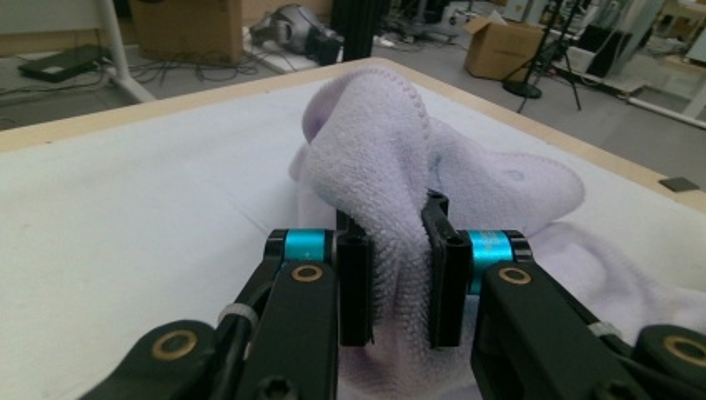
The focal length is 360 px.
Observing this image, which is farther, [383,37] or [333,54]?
[383,37]

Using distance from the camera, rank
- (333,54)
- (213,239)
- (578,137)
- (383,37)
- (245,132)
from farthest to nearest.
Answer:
(383,37) > (333,54) > (578,137) > (245,132) > (213,239)

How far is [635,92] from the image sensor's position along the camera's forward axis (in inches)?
109.81

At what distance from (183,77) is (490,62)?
1998 mm

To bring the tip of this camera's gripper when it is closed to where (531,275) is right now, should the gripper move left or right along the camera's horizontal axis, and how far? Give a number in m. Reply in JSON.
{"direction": "right", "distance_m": 0.025}

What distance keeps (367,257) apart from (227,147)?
0.26 meters

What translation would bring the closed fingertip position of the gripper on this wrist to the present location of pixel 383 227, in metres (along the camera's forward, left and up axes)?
(-0.028, 0.002, 0.001)

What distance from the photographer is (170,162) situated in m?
0.28

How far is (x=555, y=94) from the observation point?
2574mm

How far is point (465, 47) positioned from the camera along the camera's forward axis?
10.460 ft

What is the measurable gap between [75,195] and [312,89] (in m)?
0.27

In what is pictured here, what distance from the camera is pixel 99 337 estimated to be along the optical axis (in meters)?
0.17

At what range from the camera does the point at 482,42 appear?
2.48 metres

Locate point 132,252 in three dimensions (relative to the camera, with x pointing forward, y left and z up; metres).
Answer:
(0.207, 0.127, -0.030)

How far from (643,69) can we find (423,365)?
420.9 centimetres

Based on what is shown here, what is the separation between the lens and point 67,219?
219mm

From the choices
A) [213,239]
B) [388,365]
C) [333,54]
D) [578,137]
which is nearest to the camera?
[388,365]

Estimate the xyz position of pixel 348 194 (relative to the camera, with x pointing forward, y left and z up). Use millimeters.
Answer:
(88, 1, 1)

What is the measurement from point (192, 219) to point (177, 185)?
0.130 feet

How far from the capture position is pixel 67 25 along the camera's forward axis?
1.46 metres

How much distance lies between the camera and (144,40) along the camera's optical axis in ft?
6.54

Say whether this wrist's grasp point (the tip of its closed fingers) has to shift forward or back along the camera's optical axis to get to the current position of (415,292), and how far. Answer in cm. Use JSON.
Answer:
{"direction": "back", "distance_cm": 2.8}

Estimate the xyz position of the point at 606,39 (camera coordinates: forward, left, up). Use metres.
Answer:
(2.770, -1.959, 1.241)

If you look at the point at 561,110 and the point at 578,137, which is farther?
the point at 561,110

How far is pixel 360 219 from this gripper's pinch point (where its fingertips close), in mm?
28

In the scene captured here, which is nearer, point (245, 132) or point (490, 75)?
point (245, 132)

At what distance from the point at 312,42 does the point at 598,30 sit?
7.431 ft
